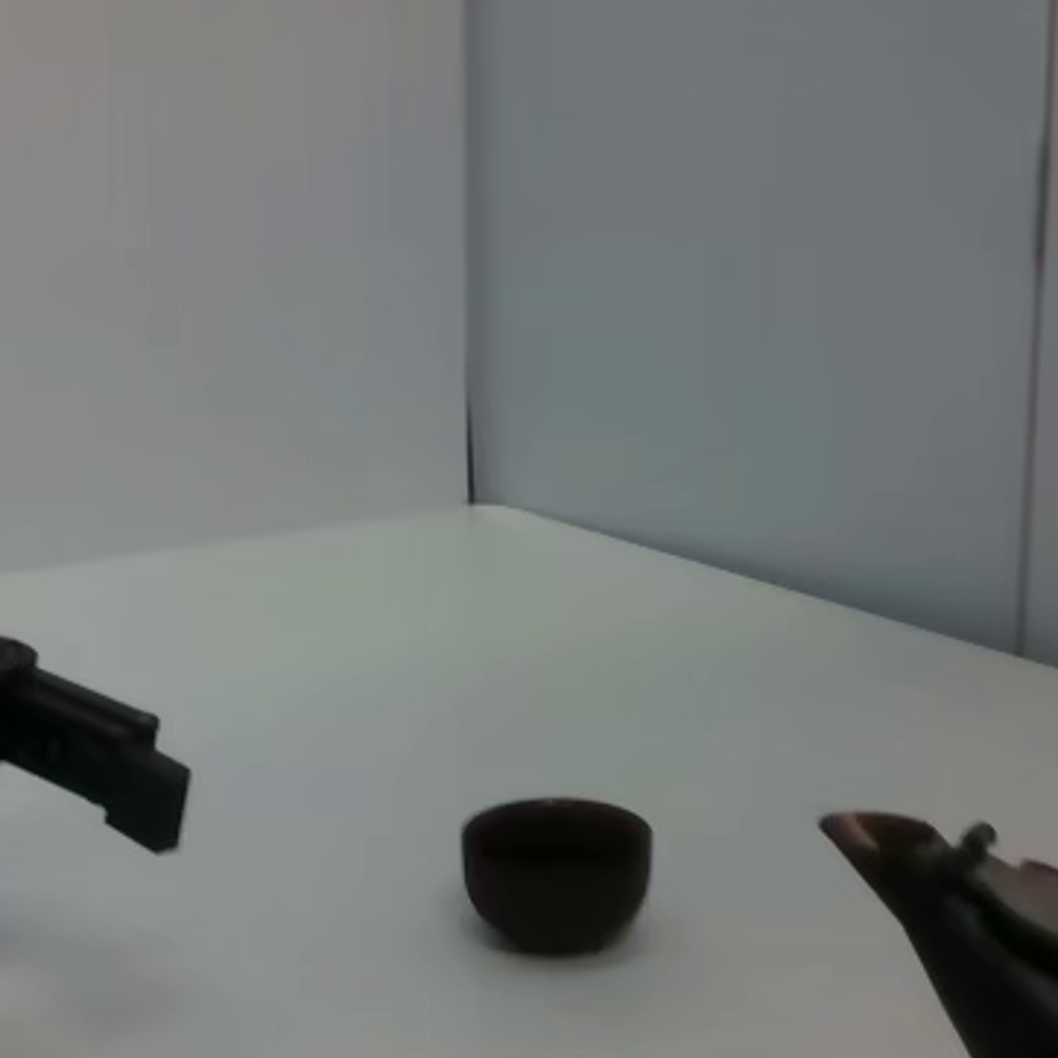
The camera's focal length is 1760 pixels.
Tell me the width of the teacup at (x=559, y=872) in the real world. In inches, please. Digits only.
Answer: 1.9
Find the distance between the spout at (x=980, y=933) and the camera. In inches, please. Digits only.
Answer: 11.7
